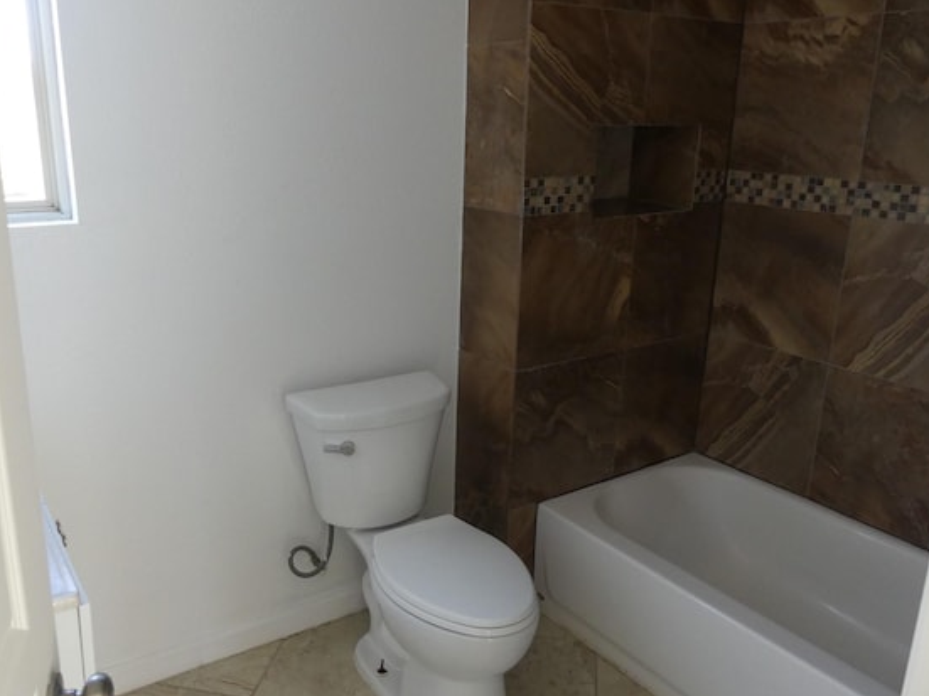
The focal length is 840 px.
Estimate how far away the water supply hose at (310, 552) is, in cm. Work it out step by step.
Edge pixels: (287, 566), (335, 534)
Actual size ≈ 16.7 cm
Size in the image = √((335 − 287)² + (566 − 534)²) = 58 px
Depth = focal length × actual size ÷ size in the image = 840 × 16.7 ÷ 58 = 241.9 cm
